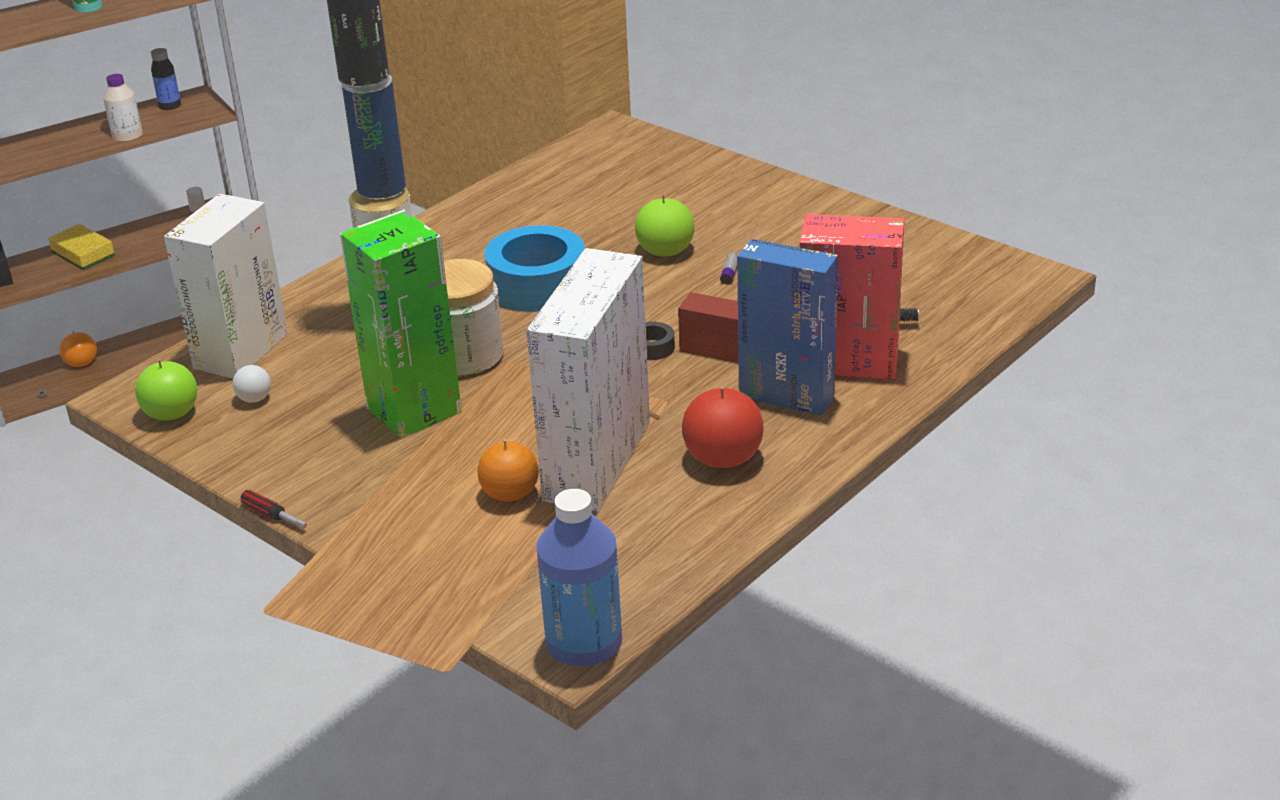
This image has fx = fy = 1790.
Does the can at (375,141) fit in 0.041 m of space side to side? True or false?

False

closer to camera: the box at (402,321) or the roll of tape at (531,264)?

The box

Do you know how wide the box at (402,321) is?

0.10 m

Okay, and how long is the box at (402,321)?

0.22 m

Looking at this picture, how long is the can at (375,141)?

0.13 m

